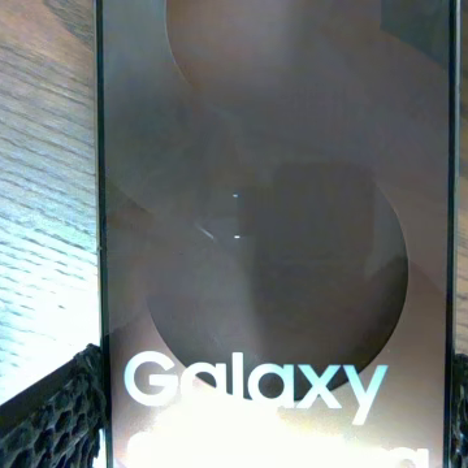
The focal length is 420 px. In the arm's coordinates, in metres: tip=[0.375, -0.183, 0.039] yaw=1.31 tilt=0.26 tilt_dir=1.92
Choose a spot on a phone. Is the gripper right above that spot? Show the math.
Phone: pixel (277, 102)
Where the gripper would land: (274, 383)
Gap right in the picture ~ 0.002 m
Gap up in the picture ~ 0.061 m
Picture right, in the arm's axes = (cos(yaw), sin(yaw)) = (cos(1.31), sin(1.31)) = (0.258, 0.966)
Picture up, in the arm's axes = (-sin(yaw), cos(yaw)) = (-0.966, 0.258)
Move = gap right * picture right + gap up * picture up = 0.002 * (0.258, 0.966) + 0.061 * (-0.966, 0.258) = (-0.058, 0.018) m
Target = tip + move = (0.375, -0.183) + (-0.058, 0.018) = (0.317, -0.165) m
Length of the move = sqrt((-0.058)**2 + 0.018**2) = 0.061 m
Lined up (within 0.02 m)? 0.061 >= 0.02, so no
